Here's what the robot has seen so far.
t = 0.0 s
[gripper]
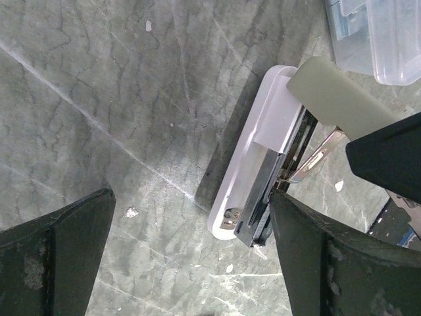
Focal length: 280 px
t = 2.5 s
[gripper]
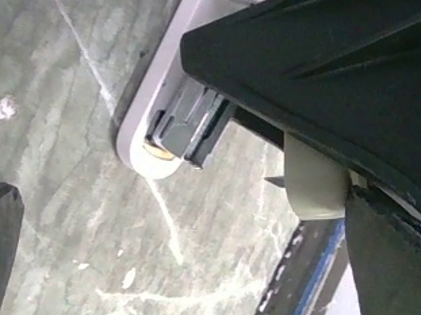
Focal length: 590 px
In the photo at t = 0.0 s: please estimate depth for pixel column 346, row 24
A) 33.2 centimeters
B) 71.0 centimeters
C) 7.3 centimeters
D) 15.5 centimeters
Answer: D
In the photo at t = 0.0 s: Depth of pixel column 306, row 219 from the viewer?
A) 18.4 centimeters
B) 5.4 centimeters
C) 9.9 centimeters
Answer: C
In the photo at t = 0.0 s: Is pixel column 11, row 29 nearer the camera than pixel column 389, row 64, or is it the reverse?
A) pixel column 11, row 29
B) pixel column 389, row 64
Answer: A
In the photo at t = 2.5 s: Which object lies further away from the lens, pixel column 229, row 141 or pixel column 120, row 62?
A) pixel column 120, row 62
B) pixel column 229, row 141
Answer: B
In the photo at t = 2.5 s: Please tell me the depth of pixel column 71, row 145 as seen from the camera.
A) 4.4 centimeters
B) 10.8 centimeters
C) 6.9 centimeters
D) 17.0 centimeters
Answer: D
